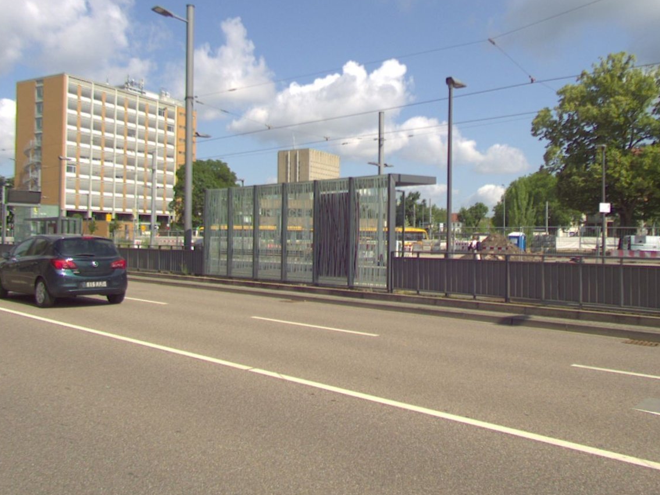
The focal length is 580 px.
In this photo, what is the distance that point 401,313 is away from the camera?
12296mm

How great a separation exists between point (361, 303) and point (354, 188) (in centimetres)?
271

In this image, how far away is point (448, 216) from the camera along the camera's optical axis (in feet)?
40.4

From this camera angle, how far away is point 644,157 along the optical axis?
184ft

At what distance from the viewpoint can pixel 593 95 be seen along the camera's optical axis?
203 ft

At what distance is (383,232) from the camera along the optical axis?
1341 cm

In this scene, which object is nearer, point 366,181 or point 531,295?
point 531,295

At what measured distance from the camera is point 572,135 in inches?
2486

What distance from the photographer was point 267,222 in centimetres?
1605

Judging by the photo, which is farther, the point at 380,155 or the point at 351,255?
the point at 380,155

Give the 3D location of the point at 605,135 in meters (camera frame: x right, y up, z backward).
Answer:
(27.80, 10.94, -57.27)

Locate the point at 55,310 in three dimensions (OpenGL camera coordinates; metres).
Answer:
(-5.20, -1.15, -11.25)

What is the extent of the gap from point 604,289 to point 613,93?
58030mm

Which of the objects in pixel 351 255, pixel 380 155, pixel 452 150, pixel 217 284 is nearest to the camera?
pixel 452 150

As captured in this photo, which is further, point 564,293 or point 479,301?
point 479,301

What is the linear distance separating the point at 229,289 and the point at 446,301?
705 centimetres

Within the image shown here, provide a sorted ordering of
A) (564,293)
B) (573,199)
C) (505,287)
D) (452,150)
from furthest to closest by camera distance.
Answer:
1. (573,199)
2. (452,150)
3. (505,287)
4. (564,293)

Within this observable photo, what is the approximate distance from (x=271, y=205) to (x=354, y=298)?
399 centimetres

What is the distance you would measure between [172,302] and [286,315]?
12.1 ft

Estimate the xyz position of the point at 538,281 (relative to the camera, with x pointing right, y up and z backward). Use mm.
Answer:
(3939, -619, -10873)

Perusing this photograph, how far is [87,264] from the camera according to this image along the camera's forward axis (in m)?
11.0

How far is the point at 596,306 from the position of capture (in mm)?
10177

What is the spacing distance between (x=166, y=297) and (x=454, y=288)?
7.75 m
